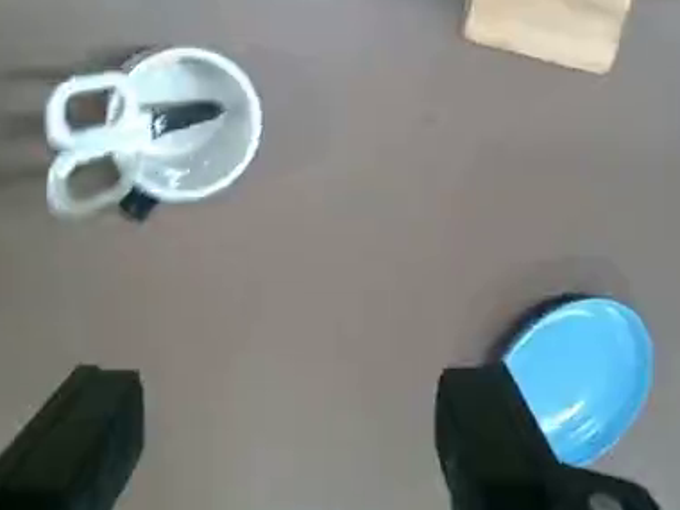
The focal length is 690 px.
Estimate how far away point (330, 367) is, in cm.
61.5
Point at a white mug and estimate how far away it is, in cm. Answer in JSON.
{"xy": [192, 163], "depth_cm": 48.6}
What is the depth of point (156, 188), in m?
0.439
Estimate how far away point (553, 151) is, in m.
0.643
